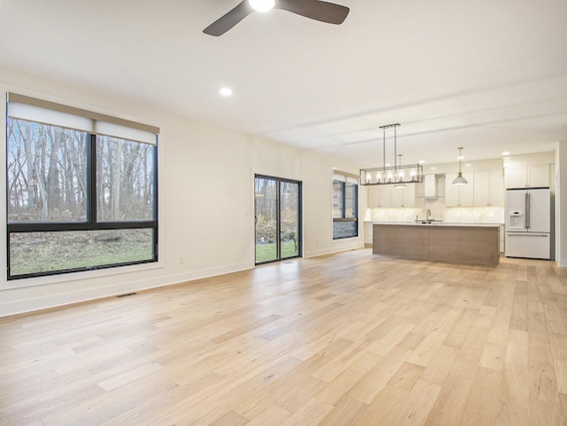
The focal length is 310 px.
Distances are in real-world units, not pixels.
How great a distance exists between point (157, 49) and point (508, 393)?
13.0 ft

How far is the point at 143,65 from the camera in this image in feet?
11.2

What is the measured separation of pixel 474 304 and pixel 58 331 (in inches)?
179

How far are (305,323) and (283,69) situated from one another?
275 centimetres

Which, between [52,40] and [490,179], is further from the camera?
[490,179]

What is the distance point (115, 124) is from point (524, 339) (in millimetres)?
5338

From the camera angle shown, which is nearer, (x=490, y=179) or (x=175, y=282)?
(x=175, y=282)

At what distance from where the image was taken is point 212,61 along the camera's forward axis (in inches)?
130

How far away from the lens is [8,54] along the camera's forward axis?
320 cm

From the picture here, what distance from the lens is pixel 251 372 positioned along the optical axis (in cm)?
218

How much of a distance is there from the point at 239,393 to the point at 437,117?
494 cm

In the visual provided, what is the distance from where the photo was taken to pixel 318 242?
27.1ft

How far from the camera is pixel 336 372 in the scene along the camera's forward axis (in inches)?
85.2

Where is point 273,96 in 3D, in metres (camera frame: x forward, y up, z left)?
(4.27, 1.60, 0.14)

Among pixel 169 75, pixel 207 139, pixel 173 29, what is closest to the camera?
pixel 173 29

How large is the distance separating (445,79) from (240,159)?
12.6ft

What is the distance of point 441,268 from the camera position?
6.21 metres

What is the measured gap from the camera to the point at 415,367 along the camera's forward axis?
2230mm

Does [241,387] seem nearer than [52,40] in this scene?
Yes

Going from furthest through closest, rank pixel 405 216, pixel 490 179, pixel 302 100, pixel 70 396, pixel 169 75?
pixel 405 216 > pixel 490 179 > pixel 302 100 > pixel 169 75 > pixel 70 396

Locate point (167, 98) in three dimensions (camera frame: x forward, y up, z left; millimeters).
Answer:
(4344, 1593, 1607)

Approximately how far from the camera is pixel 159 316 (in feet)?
11.1

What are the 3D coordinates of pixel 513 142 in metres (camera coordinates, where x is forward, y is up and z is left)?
(6.64, 1.53, -4.97)
